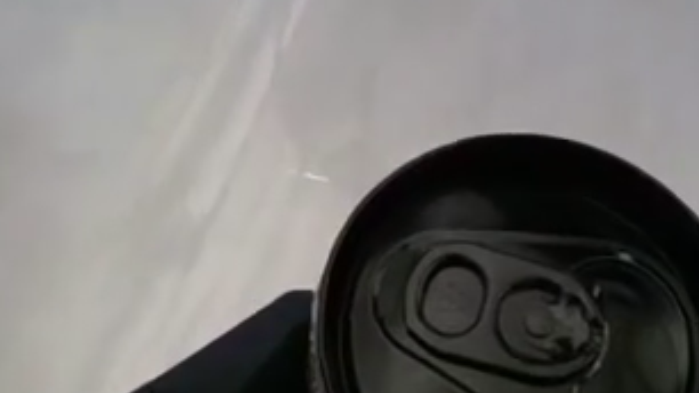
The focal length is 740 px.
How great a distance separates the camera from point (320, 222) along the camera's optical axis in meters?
0.271

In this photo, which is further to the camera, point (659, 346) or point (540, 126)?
point (540, 126)

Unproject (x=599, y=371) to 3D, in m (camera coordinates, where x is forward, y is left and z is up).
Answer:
(0.087, -0.030, -0.021)

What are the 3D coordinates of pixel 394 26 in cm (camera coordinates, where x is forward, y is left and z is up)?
(31.9, -2.0, 7.3)

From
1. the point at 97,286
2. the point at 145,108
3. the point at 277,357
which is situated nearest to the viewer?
the point at 277,357

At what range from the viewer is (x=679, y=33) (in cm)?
32.8

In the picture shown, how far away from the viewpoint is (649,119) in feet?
0.992

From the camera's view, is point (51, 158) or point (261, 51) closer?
point (51, 158)

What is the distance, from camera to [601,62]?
0.316 metres

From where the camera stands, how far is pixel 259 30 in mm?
313

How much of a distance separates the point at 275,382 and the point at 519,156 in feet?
0.139

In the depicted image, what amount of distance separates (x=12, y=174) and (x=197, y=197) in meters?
0.065

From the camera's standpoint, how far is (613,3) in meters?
0.334

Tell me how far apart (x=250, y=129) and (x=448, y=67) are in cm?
8.7

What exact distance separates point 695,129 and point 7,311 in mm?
270

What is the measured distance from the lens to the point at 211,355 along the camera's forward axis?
0.085 m

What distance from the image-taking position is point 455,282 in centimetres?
9.3

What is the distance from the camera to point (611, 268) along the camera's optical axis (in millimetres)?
93

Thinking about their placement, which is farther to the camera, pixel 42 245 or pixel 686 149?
pixel 686 149

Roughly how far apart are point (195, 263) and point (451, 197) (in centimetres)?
17.7

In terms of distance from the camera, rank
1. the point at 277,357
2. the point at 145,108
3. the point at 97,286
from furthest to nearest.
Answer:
the point at 145,108 > the point at 97,286 > the point at 277,357

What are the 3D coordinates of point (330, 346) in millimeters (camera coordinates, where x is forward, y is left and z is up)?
(88, 2, -18)

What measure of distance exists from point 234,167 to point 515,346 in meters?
0.204
